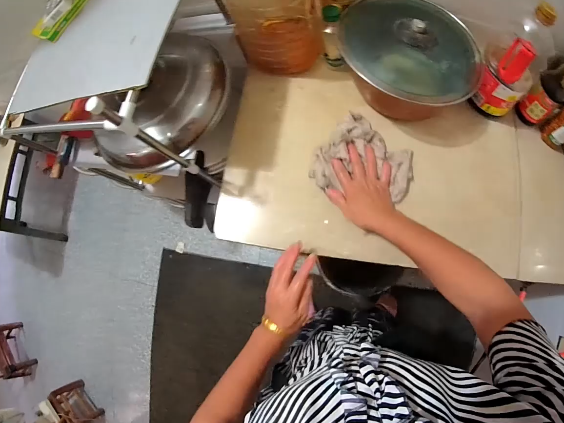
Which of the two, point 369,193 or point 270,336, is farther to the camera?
point 369,193

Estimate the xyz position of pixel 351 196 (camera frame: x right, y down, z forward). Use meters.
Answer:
(0.114, -0.025, 0.484)

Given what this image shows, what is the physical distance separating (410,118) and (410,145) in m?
0.055

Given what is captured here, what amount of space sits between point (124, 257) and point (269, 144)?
3.910 feet

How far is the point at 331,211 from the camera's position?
0.522 m

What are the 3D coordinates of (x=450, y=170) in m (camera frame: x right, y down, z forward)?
(0.304, -0.075, 0.475)

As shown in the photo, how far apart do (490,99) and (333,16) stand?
12.88 inches

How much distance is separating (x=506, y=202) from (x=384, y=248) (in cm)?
26.5

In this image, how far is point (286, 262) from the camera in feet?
1.497

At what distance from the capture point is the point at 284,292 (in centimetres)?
43.6

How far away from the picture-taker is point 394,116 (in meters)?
0.505

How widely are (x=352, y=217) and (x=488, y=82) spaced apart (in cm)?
36.1

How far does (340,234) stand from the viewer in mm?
507

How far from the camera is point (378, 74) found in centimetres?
52.8

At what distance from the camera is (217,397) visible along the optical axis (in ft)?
1.176

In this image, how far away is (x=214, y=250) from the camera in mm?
1304

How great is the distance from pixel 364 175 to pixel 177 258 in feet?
3.584

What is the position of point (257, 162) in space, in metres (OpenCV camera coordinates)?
(-0.045, -0.092, 0.557)

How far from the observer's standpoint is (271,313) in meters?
0.448
